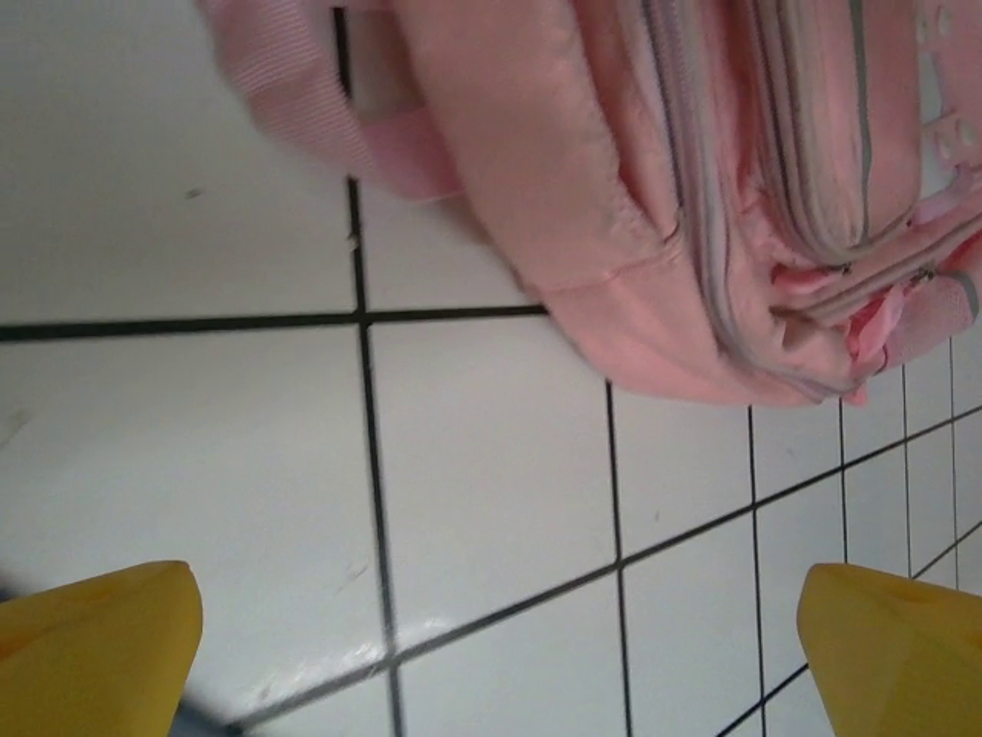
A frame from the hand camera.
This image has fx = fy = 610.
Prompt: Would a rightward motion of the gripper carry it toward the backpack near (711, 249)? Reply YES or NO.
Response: YES

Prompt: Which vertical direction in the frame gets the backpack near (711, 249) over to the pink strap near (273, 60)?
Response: up

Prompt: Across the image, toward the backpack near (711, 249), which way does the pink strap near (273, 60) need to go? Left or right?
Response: right

